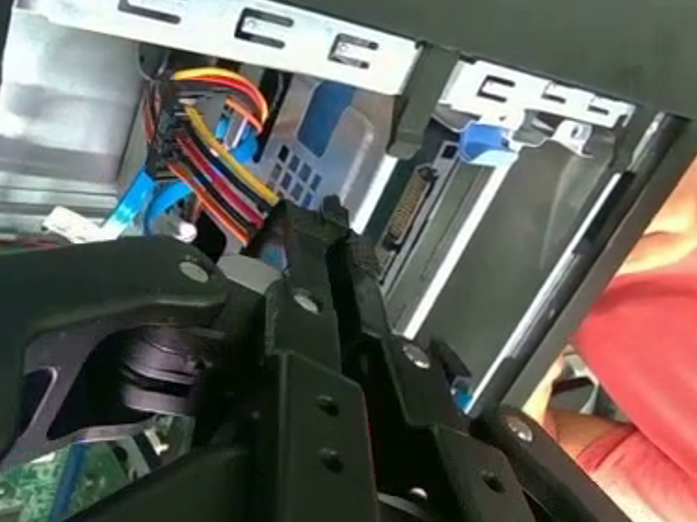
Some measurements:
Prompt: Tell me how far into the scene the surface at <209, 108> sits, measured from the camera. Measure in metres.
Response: around 0.236 m

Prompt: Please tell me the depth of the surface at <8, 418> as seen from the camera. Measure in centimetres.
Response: around 6.7 cm

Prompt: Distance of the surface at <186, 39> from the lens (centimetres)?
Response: around 12.5 cm

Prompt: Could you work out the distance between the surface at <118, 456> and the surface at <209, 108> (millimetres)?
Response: around 207 mm

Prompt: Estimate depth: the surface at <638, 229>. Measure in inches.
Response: around 10.2 in

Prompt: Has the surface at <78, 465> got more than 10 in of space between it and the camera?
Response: yes

